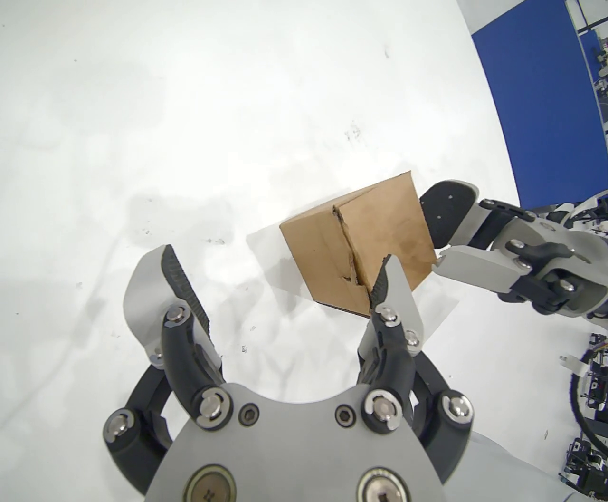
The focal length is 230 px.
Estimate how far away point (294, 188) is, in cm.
21.3
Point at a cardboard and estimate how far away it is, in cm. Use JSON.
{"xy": [338, 243], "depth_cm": 14.9}
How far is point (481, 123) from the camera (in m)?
0.391
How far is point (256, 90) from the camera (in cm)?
19.7
